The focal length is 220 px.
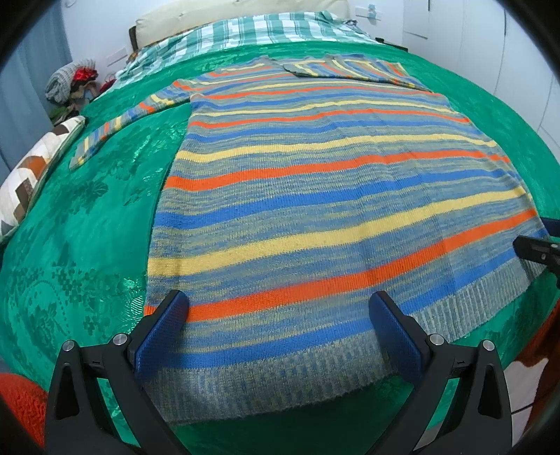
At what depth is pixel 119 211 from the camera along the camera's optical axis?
129 mm

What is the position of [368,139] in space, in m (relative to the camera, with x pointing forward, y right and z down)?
(0.152, 0.073, -0.075)

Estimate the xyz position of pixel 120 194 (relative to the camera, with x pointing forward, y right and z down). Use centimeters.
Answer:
(14.0, -12.7, -3.0)

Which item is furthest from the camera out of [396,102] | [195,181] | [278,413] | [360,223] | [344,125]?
[396,102]

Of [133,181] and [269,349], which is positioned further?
[133,181]

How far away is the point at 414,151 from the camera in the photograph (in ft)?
0.46

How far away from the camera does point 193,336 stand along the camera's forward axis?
87 mm

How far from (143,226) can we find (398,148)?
0.19 metres

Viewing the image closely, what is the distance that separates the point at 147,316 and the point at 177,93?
0.35 m

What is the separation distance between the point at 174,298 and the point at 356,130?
179 mm

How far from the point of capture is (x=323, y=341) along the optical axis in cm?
8.3

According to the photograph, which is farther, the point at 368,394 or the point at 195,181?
the point at 195,181

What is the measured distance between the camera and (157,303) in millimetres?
92

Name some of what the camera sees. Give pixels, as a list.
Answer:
- bed (87, 224)

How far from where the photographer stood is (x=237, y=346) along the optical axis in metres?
0.09

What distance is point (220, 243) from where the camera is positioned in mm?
110

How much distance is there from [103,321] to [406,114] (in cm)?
31.6

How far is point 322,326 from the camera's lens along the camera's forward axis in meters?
0.09
